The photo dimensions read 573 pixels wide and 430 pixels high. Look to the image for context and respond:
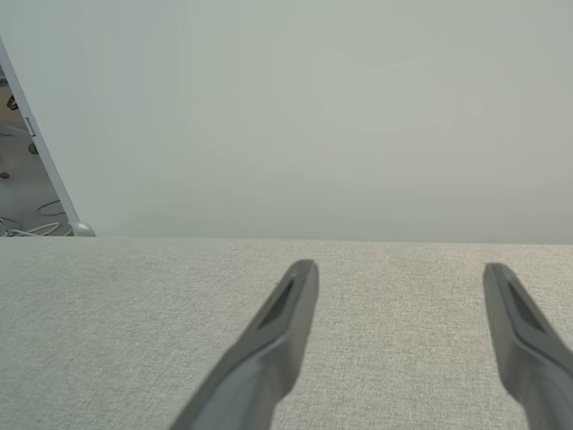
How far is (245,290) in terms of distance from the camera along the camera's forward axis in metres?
0.388

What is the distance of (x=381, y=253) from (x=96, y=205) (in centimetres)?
66.8

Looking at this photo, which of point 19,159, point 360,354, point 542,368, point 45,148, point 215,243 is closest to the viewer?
point 542,368

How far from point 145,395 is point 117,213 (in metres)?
0.654

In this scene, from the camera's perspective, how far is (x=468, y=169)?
56.4 centimetres

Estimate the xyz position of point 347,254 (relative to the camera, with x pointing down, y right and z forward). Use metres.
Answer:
(0.041, 0.063, 0.430)

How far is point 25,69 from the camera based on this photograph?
32.01 inches

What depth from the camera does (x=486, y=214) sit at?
1.901ft

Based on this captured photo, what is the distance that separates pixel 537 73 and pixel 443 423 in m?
0.453

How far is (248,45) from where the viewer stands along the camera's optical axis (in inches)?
24.49

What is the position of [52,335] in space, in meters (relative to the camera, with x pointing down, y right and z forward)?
(0.097, -0.183, 0.373)

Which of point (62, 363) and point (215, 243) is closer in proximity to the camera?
point (62, 363)

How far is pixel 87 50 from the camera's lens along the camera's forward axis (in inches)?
29.15

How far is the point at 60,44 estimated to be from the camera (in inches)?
29.82

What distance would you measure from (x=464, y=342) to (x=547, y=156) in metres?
0.369

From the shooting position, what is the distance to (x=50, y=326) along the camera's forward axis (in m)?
0.385

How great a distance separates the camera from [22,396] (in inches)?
12.38

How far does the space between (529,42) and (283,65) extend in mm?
331

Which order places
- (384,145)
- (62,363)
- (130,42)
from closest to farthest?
(62,363) → (384,145) → (130,42)

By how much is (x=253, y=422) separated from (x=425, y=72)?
547 millimetres

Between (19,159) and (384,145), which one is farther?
(19,159)

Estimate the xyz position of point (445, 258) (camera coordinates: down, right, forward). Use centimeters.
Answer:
(4.3, 15.7, 39.4)

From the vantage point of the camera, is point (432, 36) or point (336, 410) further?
point (432, 36)
